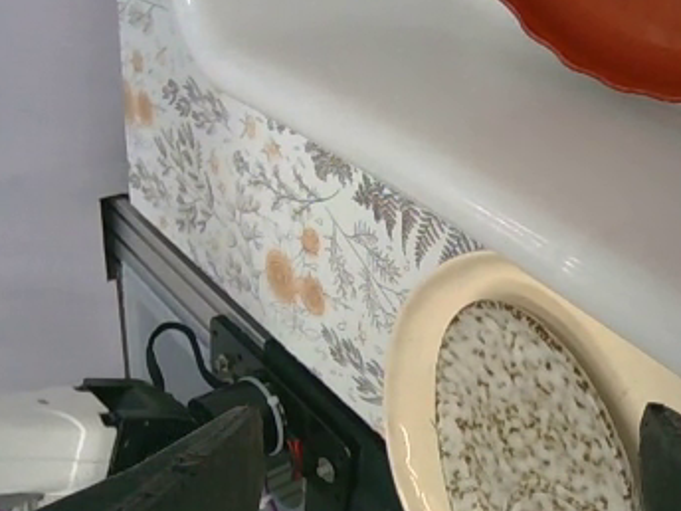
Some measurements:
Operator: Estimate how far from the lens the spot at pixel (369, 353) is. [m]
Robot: ~0.500 meters.
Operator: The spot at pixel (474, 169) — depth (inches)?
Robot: ~8.4 inches.
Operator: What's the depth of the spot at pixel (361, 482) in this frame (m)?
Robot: ~0.549 meters.
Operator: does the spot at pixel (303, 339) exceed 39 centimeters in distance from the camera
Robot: Yes.
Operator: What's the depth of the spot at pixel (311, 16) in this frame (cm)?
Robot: ~30.7 centimeters.
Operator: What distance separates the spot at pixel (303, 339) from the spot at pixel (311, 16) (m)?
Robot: ~0.300 meters.
